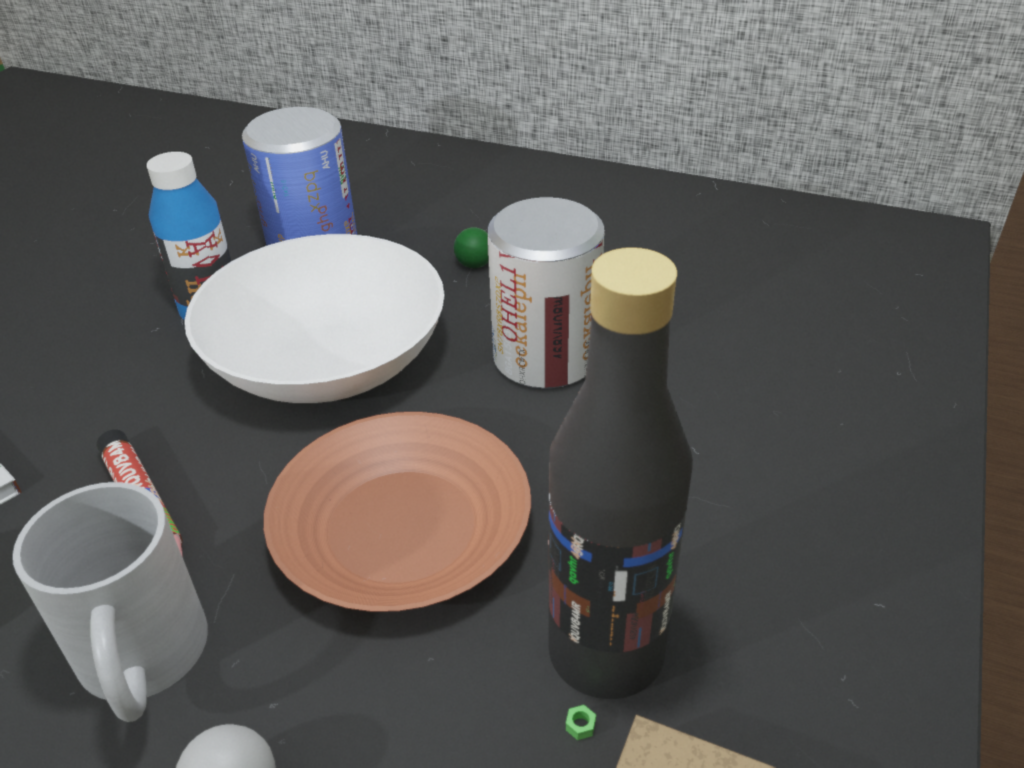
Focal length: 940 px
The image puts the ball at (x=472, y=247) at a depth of seventy-three centimetres.
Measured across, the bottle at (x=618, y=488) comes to six centimetres.
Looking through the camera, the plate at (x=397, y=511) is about fifty-five centimetres away.
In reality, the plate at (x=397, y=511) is fifteen centimetres wide.
